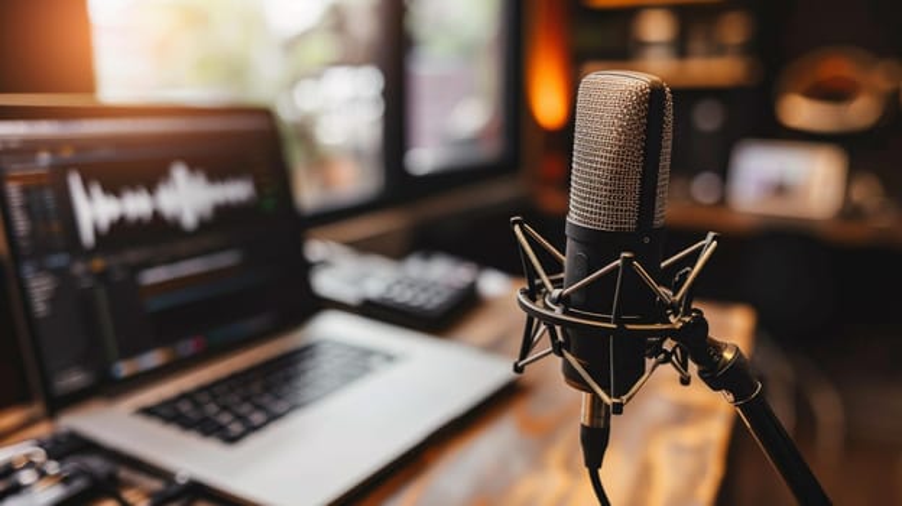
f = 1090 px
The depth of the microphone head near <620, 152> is 58.8 cm.
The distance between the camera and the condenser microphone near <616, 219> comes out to 59.2 cm.
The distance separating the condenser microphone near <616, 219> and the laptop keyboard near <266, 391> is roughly 38.7 cm.
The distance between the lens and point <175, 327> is 92.1 cm.
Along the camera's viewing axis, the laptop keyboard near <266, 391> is 87.0 cm out.
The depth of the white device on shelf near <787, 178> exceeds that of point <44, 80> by 153.1 cm.
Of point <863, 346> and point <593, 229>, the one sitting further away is point <863, 346>.
